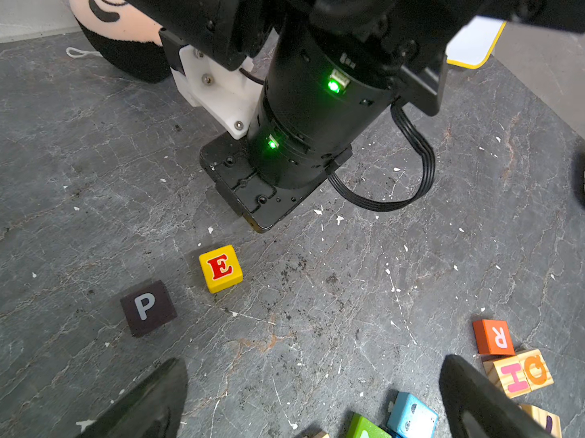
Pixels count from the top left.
(1) To center the blue block at [413, 420] on the gripper's axis, what sideways and vertical motion is required? Reply in plain English.
Solution: The lateral and vertical move bringing the gripper in line with the blue block at [413, 420] is 7.8 cm to the right and 13.9 cm down.
(2) Ignoring left-right and up-down, how far ahead of the fingers along the approach axis is the blue block at [413, 420]? Reply in plain English.
Solution: In the pointing direction, the distance still to close between the jaws and the blue block at [413, 420] is 6.2 cm.
